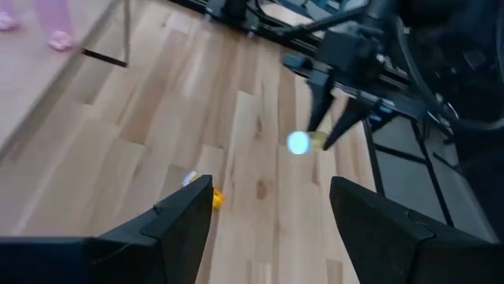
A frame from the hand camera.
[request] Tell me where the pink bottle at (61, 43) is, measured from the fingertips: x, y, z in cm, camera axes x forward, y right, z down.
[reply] (13.8, -19.8, -11.8)
